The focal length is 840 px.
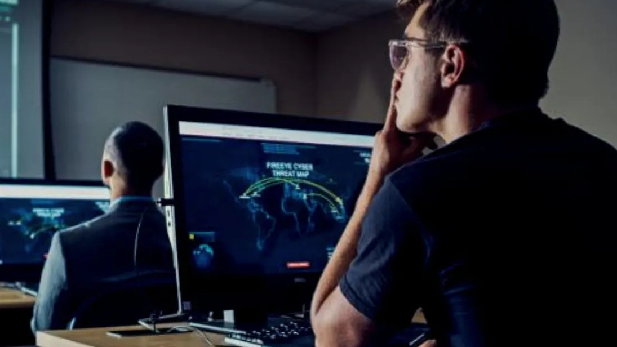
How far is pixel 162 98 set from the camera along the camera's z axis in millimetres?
5640

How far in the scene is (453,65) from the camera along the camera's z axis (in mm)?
1198

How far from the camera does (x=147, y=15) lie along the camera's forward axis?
5.59m

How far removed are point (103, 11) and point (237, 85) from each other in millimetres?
1016

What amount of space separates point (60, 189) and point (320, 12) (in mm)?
2884

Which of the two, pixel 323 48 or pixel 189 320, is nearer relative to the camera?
pixel 189 320

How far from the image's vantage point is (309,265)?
1.70 metres

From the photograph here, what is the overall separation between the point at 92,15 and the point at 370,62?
1830mm

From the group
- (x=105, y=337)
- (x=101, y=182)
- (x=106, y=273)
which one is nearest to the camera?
(x=105, y=337)

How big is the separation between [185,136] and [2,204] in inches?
73.7

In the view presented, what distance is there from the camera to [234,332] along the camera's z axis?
1.47 metres

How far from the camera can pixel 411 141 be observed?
1.39m

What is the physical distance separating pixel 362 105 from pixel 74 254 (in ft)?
12.6

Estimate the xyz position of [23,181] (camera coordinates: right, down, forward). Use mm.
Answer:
(-1074, 30, 3251)

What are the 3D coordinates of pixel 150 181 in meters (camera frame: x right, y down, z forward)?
(-0.43, 0.02, 2.34)

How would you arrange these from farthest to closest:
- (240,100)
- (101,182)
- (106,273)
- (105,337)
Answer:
1. (240,100)
2. (101,182)
3. (106,273)
4. (105,337)

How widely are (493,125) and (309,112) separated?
5.12 metres

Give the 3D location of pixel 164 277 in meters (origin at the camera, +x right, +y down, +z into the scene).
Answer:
(-0.34, 0.25, 2.01)

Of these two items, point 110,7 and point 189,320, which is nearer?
point 189,320

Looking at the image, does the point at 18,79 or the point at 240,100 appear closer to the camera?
the point at 18,79

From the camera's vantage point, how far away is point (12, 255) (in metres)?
3.20

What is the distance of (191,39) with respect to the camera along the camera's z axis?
5760mm

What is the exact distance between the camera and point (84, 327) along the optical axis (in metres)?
2.03
